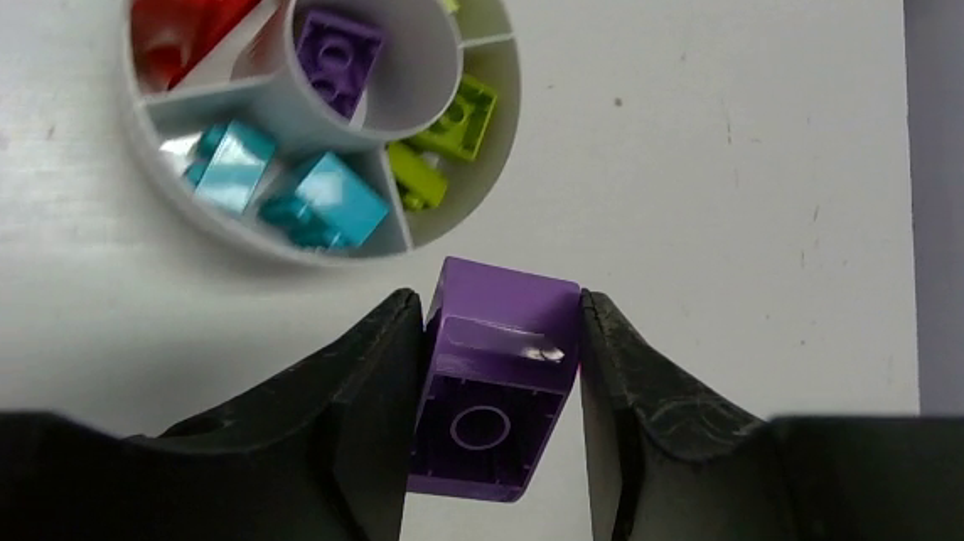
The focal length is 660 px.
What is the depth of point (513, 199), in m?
0.393
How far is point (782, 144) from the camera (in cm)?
53.8
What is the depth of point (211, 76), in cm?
28.8
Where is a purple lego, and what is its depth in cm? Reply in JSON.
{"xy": [501, 331], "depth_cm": 13.6}
